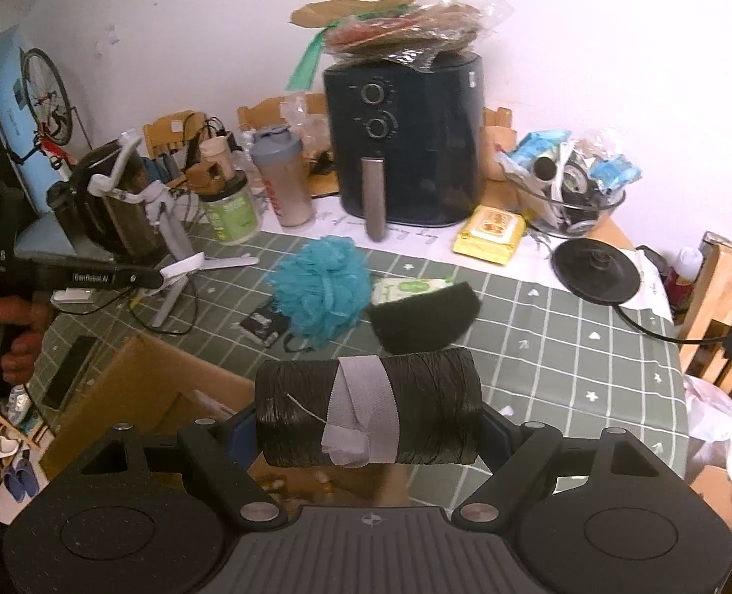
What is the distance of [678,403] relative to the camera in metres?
0.33

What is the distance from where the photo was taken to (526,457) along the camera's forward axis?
0.240 ft

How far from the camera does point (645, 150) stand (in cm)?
60.5

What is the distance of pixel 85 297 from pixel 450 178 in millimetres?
745

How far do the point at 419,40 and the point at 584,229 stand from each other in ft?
1.26

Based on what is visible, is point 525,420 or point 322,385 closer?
point 322,385

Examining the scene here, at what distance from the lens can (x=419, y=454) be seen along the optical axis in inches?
4.49

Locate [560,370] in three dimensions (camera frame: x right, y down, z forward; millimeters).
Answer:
(232, 86, 398)

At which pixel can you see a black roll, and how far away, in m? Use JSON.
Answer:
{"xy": [426, 397], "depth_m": 0.115}

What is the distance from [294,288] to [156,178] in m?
1.15

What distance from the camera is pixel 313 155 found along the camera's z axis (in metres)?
0.84

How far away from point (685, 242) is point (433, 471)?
85.2cm

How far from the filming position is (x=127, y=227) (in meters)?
0.63

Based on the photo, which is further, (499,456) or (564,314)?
(564,314)

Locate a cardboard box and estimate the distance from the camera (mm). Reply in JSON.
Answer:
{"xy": [142, 388], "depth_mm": 302}

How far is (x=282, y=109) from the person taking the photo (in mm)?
995

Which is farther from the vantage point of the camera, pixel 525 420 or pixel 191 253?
pixel 191 253

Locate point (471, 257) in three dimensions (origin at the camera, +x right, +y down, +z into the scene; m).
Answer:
(0.164, -0.063, 0.568)

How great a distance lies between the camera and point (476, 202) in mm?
631

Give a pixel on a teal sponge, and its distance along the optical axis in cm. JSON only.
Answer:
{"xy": [321, 288], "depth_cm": 44.0}
